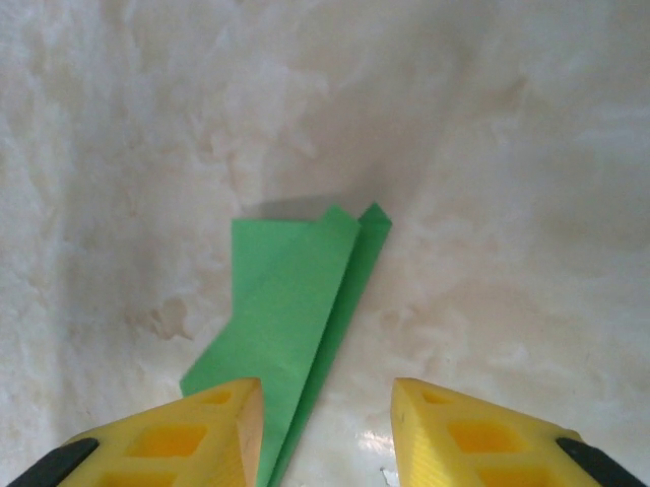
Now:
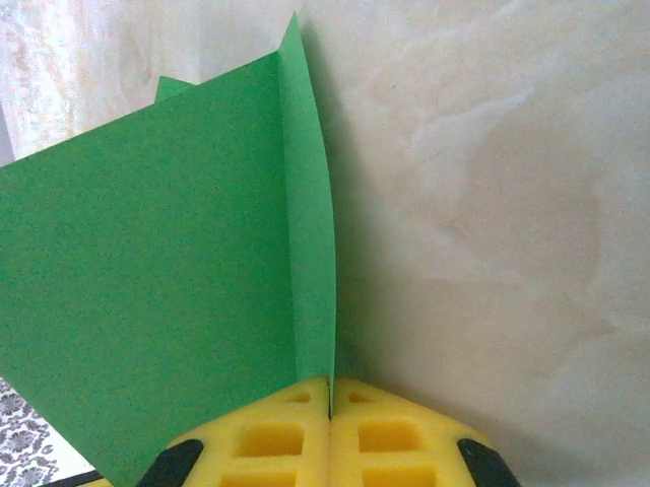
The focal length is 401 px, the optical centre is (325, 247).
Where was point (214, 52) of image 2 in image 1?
[180, 215]
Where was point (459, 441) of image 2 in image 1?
on the gripper
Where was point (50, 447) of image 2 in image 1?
out of view
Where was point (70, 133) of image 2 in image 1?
[47, 229]
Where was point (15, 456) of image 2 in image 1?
out of view
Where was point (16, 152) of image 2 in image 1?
out of view
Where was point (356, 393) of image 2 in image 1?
on the gripper
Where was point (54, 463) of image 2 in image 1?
out of view
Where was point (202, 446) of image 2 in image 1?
on the gripper
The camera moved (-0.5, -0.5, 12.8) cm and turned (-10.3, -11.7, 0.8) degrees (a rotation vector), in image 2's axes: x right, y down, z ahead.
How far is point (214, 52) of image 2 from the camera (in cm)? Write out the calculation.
Match in image 1: (180, 215)
Lens distortion: small
Corrected for the turn = (180, 215) rotated by (10.3, 11.7, -0.8) degrees = (264, 145)
Disparity in y = 145 - 52 = 93 px
Pixels from centre = 145 - 247 = -102 px
Depth = (focal length * move down - pixels from centre * move ahead) / disparity = (401 * (-0.5) - (-102) * 12.8) / 93 = (-200.5 - (-1305.6)) / 93 = 1105.1 / 93 = 11.9 cm
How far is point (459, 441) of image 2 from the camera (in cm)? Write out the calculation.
Match in image 1: it moves with the camera, so can't triangulate
Estimated depth: about 6.3 cm
